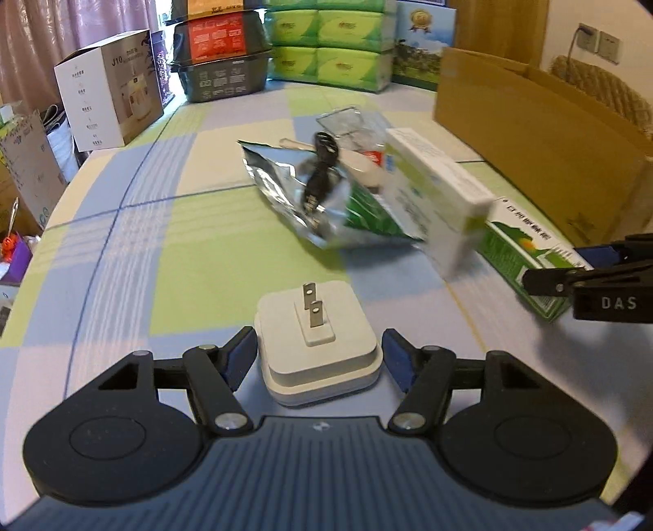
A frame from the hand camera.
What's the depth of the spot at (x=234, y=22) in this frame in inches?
about 16.1 inches
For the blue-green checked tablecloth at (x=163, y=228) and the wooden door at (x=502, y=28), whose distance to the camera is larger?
the wooden door
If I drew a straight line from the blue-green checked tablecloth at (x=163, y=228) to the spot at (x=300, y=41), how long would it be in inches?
about 19.2 inches
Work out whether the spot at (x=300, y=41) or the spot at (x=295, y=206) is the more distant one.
the spot at (x=300, y=41)
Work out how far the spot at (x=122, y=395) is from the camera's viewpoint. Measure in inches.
about 2.4 inches
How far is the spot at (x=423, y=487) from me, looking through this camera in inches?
about 1.6 inches
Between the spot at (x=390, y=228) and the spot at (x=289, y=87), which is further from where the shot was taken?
the spot at (x=289, y=87)
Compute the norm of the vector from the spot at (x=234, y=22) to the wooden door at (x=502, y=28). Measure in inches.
about 30.1 inches
